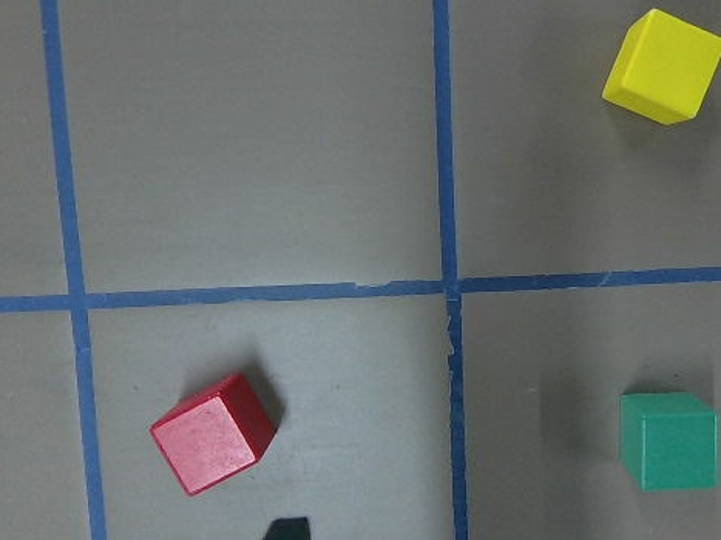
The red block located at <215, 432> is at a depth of 0.421 m.
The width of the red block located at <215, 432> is 0.064 m.
